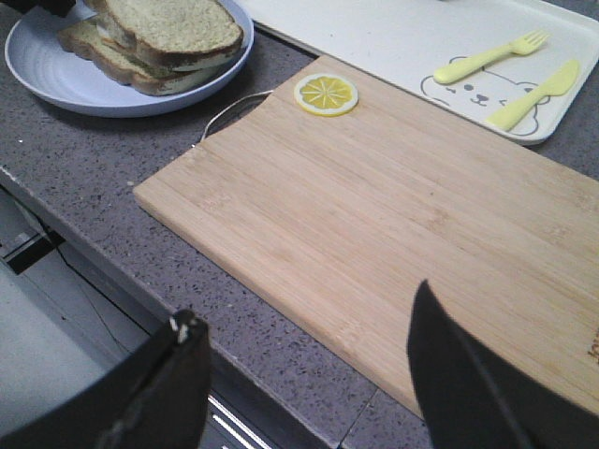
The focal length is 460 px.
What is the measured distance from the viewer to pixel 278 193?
0.341m

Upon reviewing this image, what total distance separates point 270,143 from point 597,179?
0.275 m

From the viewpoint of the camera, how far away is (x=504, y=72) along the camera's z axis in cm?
47.5

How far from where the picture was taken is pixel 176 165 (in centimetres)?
35.4

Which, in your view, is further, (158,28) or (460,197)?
(158,28)

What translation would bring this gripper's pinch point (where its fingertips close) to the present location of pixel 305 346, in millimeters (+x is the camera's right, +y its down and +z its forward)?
(3, 50, 169)

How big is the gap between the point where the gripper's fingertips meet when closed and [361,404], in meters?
0.171

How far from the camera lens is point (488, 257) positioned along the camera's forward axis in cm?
31.2

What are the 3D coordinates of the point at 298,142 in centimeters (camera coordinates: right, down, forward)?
(0.1, -5.8, 37.6)

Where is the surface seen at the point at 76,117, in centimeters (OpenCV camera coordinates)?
(-19.4, -8.5, 40.9)

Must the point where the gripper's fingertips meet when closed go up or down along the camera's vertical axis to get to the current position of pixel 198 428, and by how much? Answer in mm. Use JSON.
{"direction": "down", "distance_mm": 17}

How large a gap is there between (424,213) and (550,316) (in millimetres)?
102

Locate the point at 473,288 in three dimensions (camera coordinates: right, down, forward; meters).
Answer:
(0.113, 0.048, 0.296)

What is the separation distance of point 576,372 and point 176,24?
39.8 centimetres

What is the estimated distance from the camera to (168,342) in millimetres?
94

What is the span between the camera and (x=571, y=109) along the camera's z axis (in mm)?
448

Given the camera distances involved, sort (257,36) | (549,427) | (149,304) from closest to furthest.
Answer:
1. (549,427)
2. (149,304)
3. (257,36)

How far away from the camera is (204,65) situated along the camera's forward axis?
0.408 metres

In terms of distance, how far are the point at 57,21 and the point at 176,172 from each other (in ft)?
0.848

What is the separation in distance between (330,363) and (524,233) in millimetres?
166

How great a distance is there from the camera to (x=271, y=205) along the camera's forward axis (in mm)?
333

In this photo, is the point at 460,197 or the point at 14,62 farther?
the point at 14,62

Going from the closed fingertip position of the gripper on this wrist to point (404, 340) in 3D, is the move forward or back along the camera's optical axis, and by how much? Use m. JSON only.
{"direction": "forward", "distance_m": 0.156}

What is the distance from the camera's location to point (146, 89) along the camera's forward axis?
0.416 m

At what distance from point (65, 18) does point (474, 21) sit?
0.451 meters

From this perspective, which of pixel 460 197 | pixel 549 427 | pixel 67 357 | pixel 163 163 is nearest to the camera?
pixel 549 427
